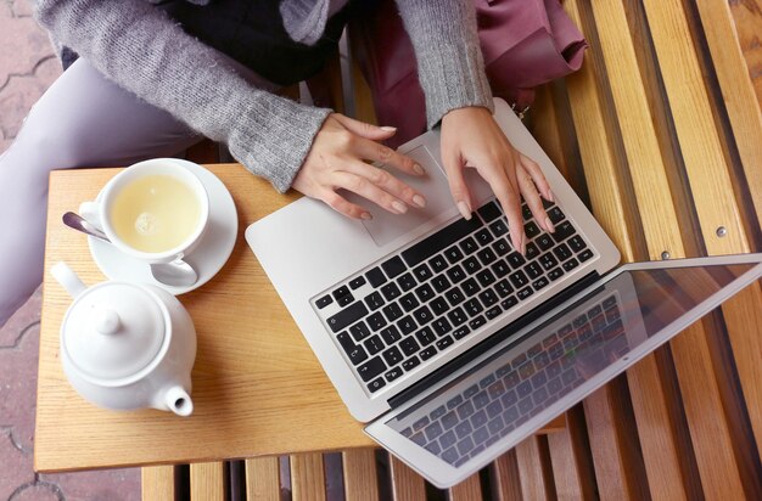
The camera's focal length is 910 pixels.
width of the teapot lid (m) = 0.092
the white saucer est. width (m) = 0.148
the white teacup at pixel <152, 210> ↔ the teapot lid at pixel <113, 330> distance (m) = 0.171
